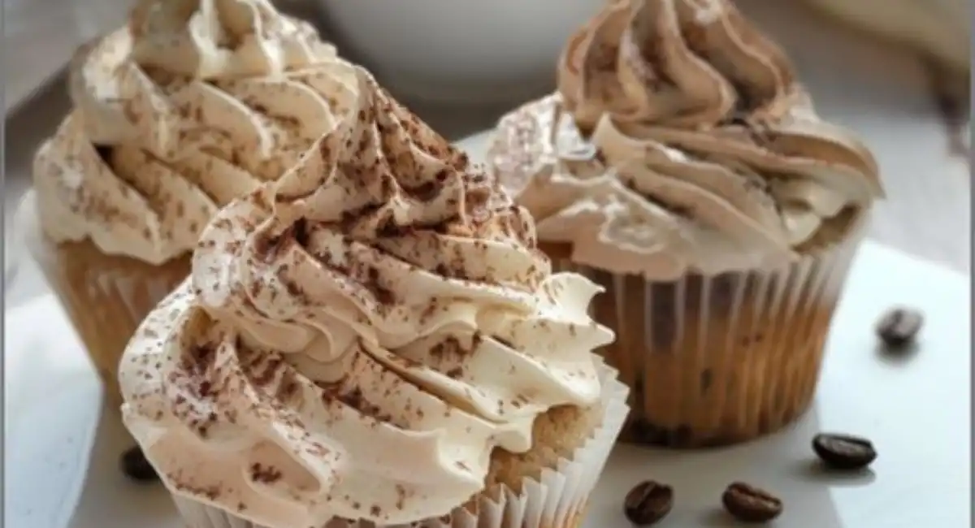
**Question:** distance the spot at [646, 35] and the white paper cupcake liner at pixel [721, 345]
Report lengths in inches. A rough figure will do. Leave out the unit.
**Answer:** 3

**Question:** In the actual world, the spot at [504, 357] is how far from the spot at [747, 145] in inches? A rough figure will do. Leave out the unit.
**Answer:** 4

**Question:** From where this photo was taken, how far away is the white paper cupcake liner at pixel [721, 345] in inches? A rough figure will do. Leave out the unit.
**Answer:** 18

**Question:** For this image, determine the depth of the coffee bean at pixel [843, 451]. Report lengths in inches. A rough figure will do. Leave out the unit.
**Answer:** 17

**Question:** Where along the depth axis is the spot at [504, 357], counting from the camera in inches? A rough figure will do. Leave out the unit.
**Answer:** 15

